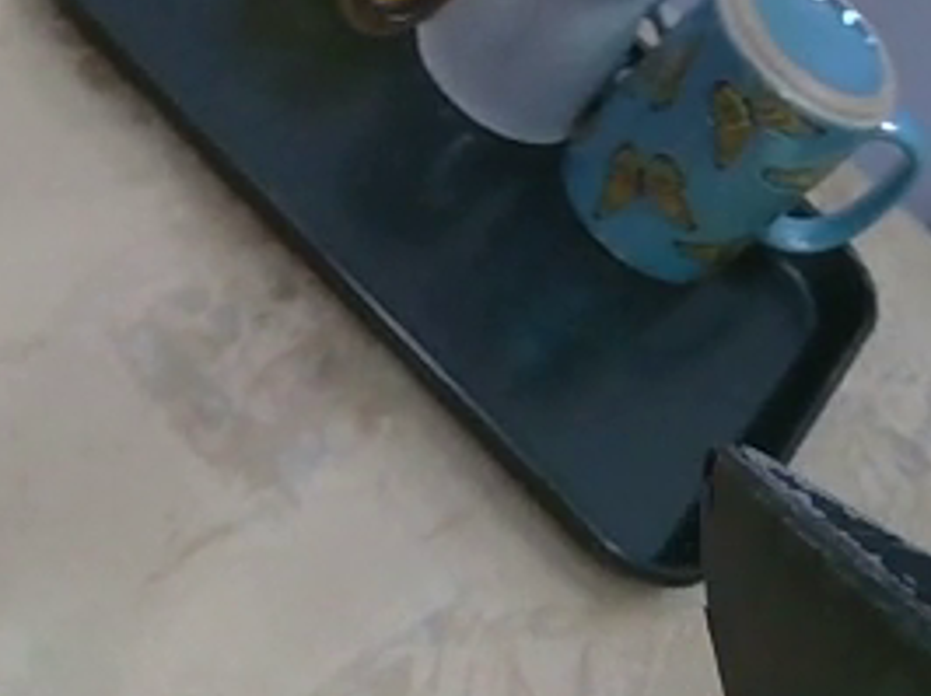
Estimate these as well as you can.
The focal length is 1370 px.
1. To tow the mug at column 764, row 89 closer to the centre of the photo, which side of it should the rope be tied to, left or right?
left
2. Which side of the image has the mug in it, left or right?
right
